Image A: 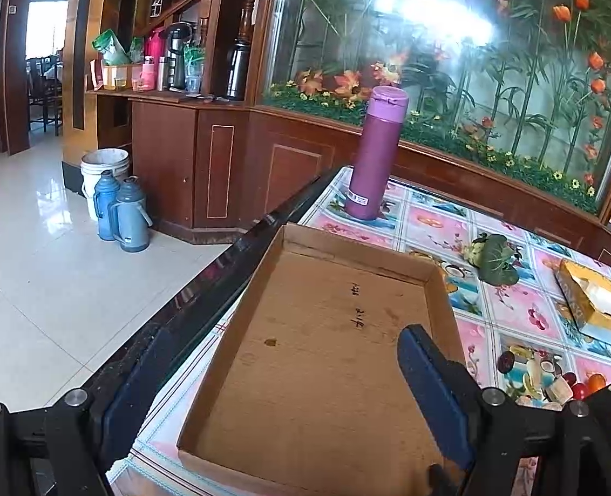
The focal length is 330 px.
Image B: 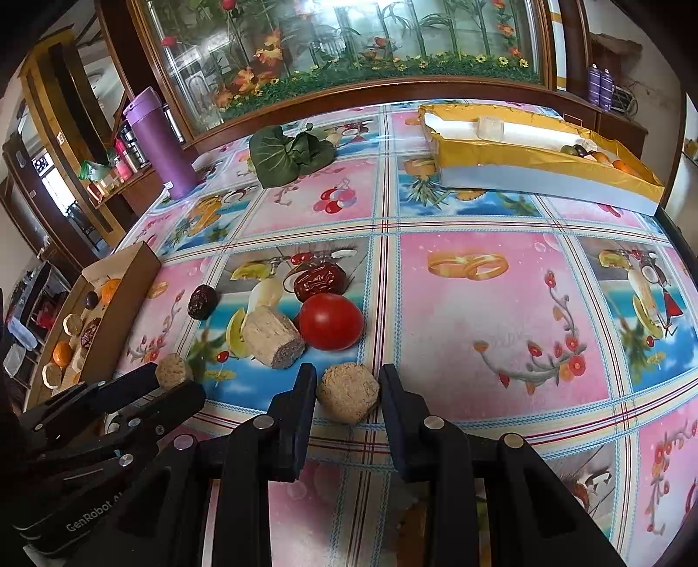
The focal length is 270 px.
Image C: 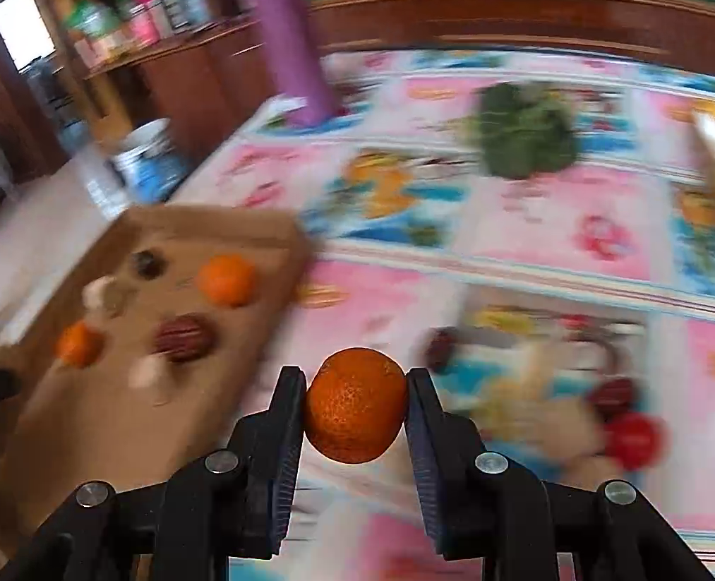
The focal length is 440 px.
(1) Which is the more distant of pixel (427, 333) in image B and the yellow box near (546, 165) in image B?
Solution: Between the yellow box near (546, 165) in image B and pixel (427, 333) in image B, the one that lies farther from the camera is the yellow box near (546, 165) in image B.
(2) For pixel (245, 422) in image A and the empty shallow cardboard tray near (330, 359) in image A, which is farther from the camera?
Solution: Checking pixel (245, 422) in image A against the empty shallow cardboard tray near (330, 359) in image A, the farther from the camera turns out to be the empty shallow cardboard tray near (330, 359) in image A.
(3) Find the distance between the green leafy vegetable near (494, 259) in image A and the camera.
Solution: The distance between the camera and the green leafy vegetable near (494, 259) in image A comes out to 45.9 centimetres.
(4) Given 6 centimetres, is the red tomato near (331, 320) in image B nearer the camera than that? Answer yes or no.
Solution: no
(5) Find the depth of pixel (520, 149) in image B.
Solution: The depth at pixel (520, 149) in image B is 16.1 centimetres.
